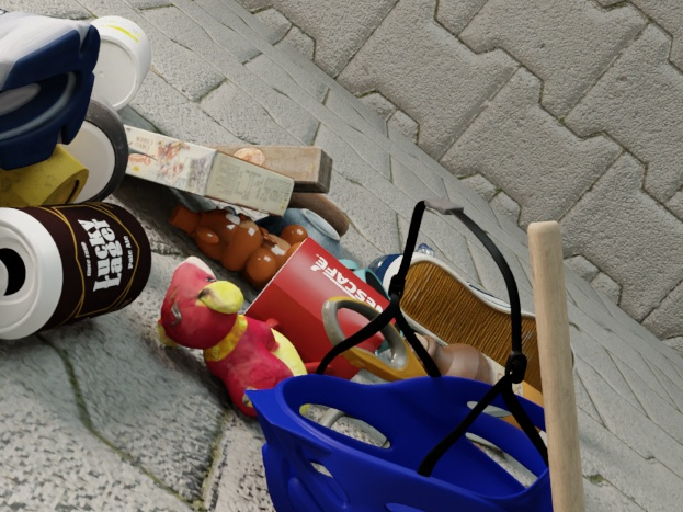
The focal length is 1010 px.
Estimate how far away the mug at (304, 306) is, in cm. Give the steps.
Opposite edges: (261, 290), (358, 370)
True size ≈ 10.0 cm
Size in the image = √((358 − 261)² + (370 − 290)²) = 126 px
Depth = focal length × true size ÷ size in the image = 1010 × 10.0 ÷ 126 = 80.2 cm
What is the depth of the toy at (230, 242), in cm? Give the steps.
Opposite edges: (177, 205), (277, 272)
True size ≈ 10.6 cm
Size in the image = √((277 − 177)² + (272 − 205)²) = 120 px
Depth = focal length × true size ÷ size in the image = 1010 × 10.6 ÷ 120 = 89.2 cm
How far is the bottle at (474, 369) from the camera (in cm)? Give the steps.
Opposite edges: (417, 334), (541, 405)
True size ≈ 13.8 cm
Size in the image = √((541 − 417)² + (405 − 334)²) = 143 px
Depth = focal length × true size ÷ size in the image = 1010 × 13.8 ÷ 143 = 97.5 cm
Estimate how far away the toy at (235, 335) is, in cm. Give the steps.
Opposite edges: (179, 264), (305, 374)
True size ≈ 11.5 cm
Size in the image = √((305 − 179)² + (374 − 264)²) = 167 px
Depth = focal length × true size ÷ size in the image = 1010 × 11.5 ÷ 167 = 69.6 cm
